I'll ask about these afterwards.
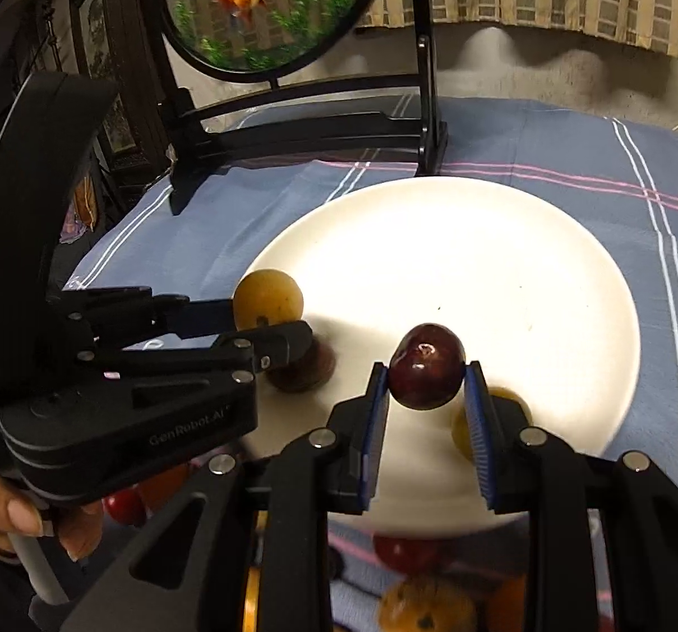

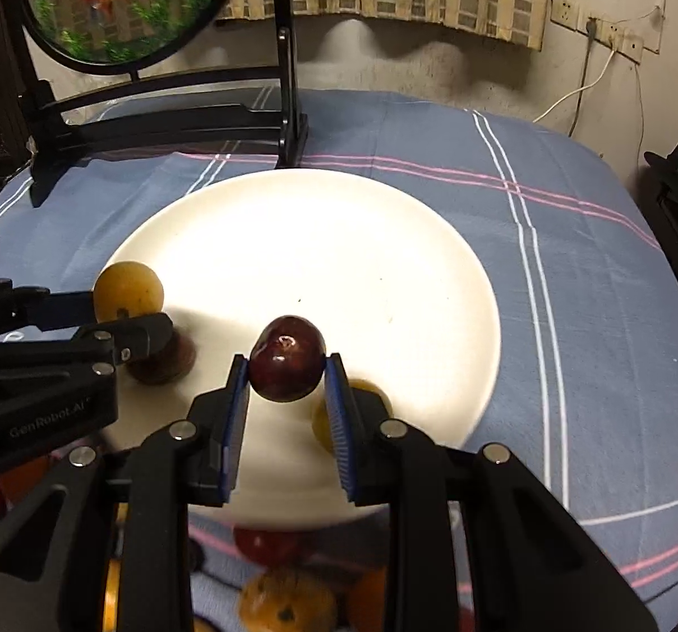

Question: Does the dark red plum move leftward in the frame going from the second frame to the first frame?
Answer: No.

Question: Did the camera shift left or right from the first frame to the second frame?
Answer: Right.

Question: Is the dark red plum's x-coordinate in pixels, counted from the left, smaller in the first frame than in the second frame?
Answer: No.

